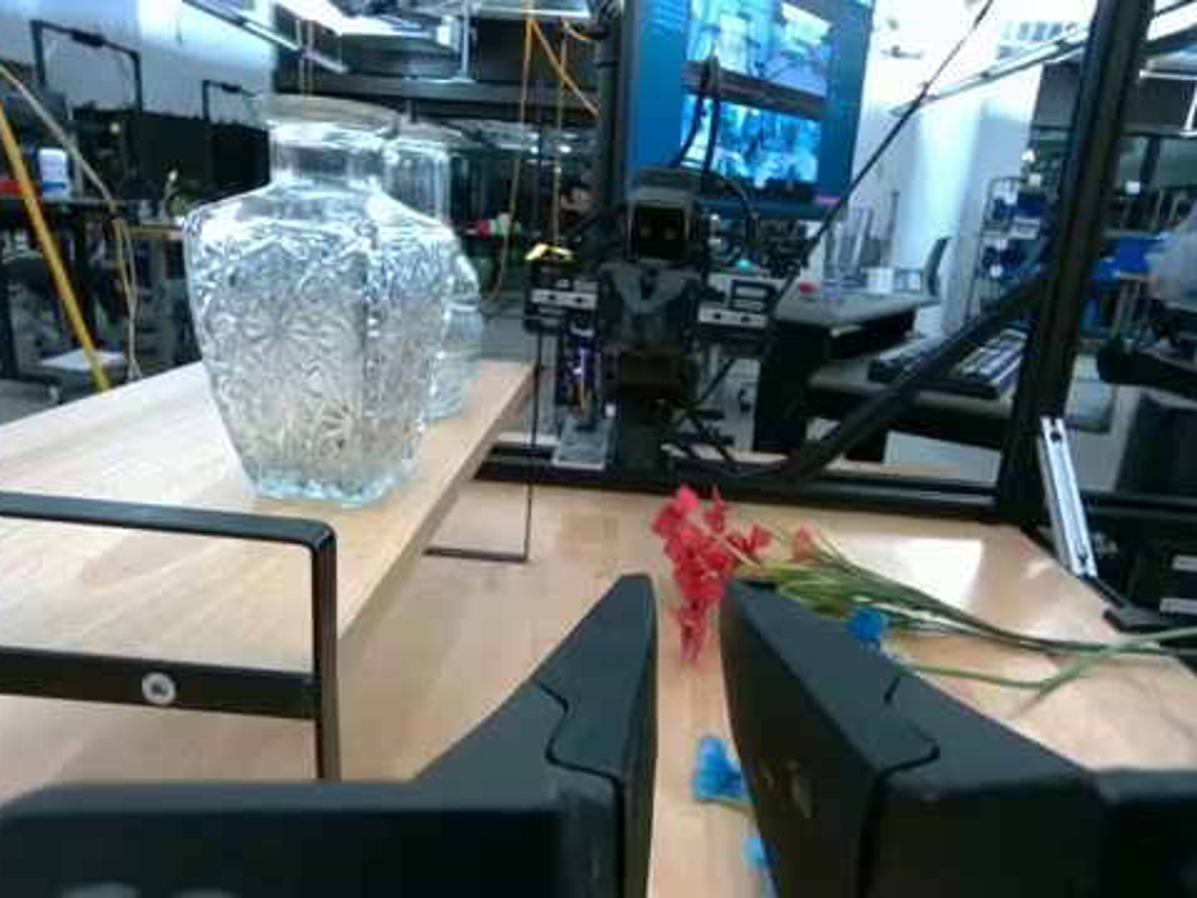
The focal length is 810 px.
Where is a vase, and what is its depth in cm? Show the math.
Position in the image: (320, 265)
Opposite edges: (320, 98), (320, 497)
Size in the image = 497 − 98 = 399 px
Actual size ≈ 13.2 cm
Depth = focal length × actual size ÷ size in the image = 810 × 13.2 ÷ 399 = 26.8 cm
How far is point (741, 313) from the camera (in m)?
0.629
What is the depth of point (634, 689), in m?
0.072
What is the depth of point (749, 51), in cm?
126.5
